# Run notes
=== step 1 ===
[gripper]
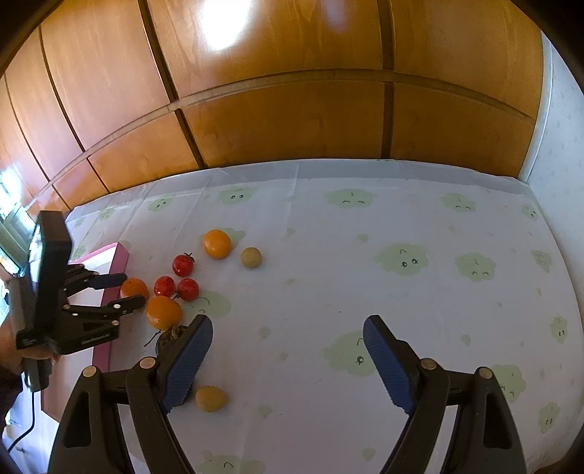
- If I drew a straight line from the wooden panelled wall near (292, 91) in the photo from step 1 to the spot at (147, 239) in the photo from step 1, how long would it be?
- 34.5 cm
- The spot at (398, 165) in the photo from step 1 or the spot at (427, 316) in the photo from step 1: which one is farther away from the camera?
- The spot at (398, 165) in the photo from step 1
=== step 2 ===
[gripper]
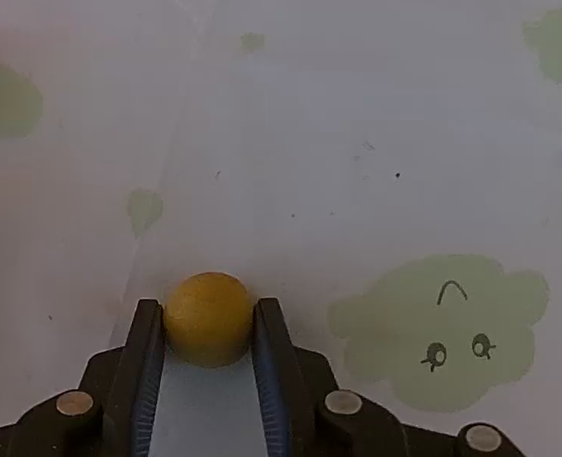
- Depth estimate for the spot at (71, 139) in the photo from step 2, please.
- 13.3 cm
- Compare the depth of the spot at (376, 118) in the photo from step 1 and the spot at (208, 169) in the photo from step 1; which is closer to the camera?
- The spot at (376, 118) in the photo from step 1
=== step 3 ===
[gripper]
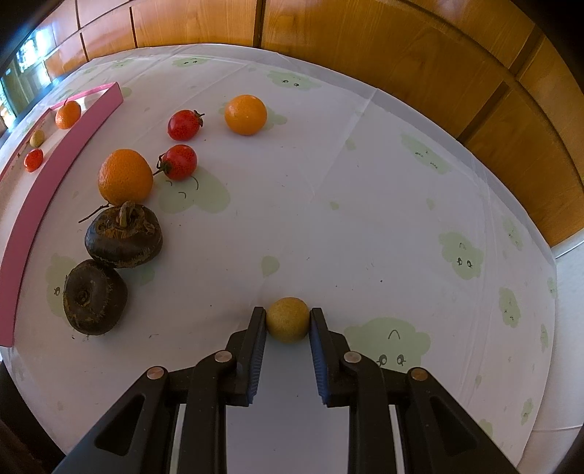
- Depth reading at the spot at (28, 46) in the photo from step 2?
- 13.9 cm
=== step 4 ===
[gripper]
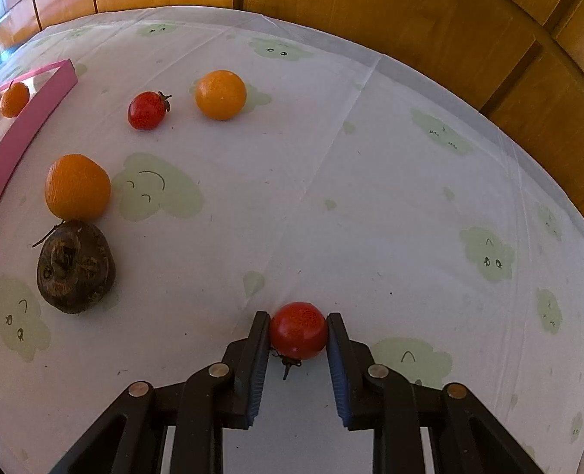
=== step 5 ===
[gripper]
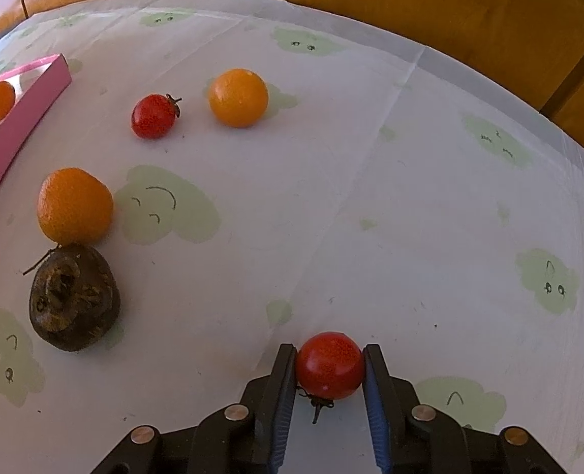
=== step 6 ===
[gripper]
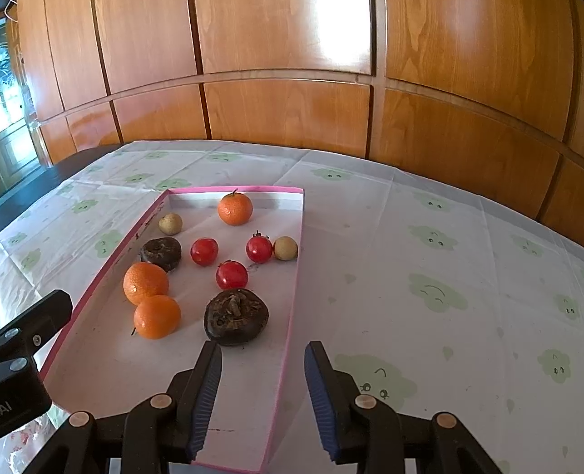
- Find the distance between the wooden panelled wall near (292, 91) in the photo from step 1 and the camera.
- 30.1 cm
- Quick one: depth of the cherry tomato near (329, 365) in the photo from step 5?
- 9.9 cm
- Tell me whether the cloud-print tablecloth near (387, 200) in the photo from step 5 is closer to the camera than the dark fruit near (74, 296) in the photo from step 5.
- No
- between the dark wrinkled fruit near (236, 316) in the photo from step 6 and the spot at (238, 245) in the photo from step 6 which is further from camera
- The spot at (238, 245) in the photo from step 6
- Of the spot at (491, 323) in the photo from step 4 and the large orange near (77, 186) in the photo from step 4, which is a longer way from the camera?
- The spot at (491, 323) in the photo from step 4
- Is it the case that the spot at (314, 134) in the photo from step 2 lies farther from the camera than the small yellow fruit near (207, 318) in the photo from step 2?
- Yes
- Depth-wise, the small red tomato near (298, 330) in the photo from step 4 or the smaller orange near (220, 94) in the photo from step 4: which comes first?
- The small red tomato
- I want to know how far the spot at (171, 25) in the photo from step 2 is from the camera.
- 14.0 cm
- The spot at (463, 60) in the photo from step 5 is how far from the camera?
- 27.1 cm
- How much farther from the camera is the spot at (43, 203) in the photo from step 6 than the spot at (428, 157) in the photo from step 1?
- 10.7 cm
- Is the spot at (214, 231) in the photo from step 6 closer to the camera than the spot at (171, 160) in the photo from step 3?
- No
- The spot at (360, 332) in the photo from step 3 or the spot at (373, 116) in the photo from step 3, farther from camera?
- The spot at (373, 116) in the photo from step 3
